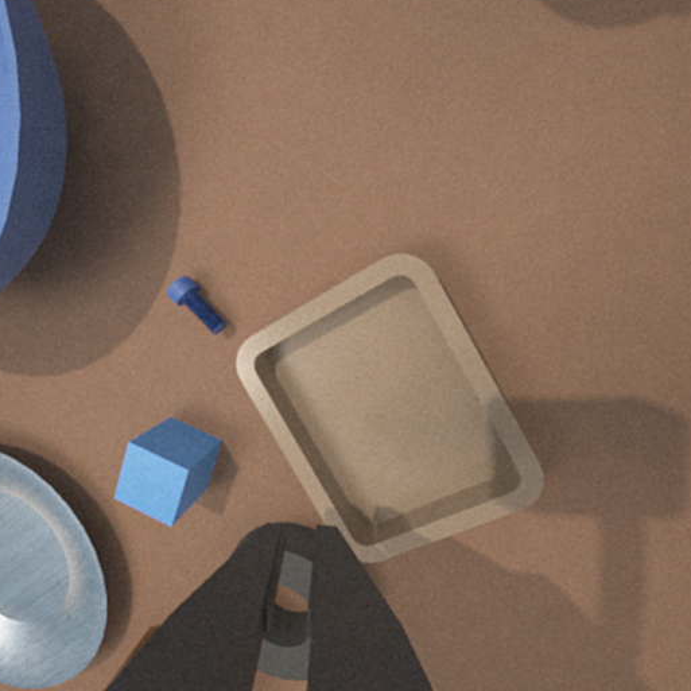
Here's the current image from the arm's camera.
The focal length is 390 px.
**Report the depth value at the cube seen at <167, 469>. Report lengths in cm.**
Roughly 16.1 cm from the viewpoint.

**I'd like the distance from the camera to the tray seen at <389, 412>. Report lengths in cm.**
Depth: 16.7 cm.

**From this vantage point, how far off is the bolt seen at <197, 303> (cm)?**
That's 16.7 cm.

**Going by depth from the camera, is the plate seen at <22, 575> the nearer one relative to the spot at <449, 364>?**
no

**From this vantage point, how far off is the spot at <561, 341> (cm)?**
Roughly 15.3 cm.

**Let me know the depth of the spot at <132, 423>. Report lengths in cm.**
I'd say 19.5 cm.

